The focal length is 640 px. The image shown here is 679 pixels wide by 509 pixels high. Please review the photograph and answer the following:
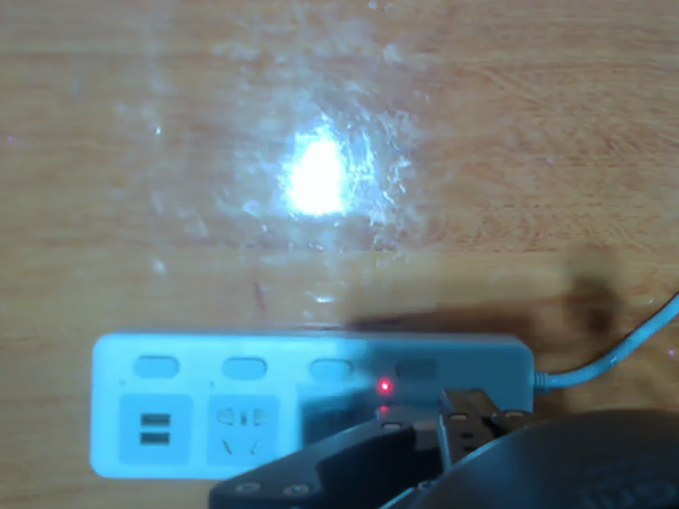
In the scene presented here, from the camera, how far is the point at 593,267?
1.132 ft

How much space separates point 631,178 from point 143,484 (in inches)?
12.16

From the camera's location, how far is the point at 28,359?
1.122 ft

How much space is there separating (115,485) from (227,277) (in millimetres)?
125

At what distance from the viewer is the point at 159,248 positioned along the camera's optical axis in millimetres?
342

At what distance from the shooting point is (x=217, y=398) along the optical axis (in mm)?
311

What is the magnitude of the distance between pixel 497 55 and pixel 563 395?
18.7 centimetres

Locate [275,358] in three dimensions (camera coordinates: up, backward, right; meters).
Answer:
(-0.051, -0.312, -0.031)

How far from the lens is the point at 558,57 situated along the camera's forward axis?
342 millimetres

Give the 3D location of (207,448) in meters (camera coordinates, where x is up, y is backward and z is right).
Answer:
(-0.094, -0.312, -0.064)

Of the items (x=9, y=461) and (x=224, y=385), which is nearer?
(x=224, y=385)

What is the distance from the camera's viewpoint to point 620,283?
345 millimetres

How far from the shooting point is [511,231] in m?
0.34

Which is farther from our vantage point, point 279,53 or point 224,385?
point 279,53

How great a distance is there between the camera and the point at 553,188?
1.127 ft

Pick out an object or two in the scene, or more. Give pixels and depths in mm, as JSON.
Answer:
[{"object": "red light", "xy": [385, 385], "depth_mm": 313}, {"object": "strip", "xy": [205, 410], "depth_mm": 311}]

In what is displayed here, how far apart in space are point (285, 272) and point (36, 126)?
0.15 meters
